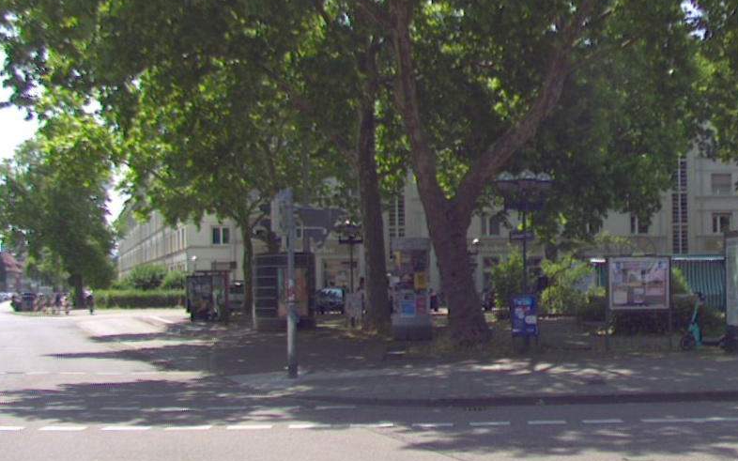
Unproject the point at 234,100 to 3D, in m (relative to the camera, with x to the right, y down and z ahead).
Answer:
(-4.72, -4.56, 35.42)

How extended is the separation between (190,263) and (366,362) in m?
60.0

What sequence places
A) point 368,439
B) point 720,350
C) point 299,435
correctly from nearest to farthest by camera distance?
1. point 368,439
2. point 299,435
3. point 720,350

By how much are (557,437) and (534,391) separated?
4.29 m

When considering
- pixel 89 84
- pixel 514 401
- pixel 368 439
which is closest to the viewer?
pixel 368 439

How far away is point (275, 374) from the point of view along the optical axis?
2012 centimetres

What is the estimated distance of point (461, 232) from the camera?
22.2 meters

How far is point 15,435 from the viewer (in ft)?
37.4

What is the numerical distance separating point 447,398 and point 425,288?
12.2 metres

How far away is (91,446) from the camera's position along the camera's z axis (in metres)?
10.4

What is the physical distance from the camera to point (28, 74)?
29.9 metres

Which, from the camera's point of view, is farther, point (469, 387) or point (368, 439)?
point (469, 387)

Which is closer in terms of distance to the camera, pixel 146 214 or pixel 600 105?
pixel 600 105

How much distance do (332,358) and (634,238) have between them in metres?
50.5

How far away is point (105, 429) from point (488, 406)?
16.1ft

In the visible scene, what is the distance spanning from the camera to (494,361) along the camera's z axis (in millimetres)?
20936

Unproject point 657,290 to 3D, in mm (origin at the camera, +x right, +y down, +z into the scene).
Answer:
(6176, 1236, 19355)

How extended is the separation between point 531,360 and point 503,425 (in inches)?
338

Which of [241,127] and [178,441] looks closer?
[178,441]

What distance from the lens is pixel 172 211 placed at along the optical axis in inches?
2021

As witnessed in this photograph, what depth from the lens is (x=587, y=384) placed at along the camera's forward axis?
15.0m

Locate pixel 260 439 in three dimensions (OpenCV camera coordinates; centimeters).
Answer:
(-115, 224, 1047)

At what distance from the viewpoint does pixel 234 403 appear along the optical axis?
1528 centimetres
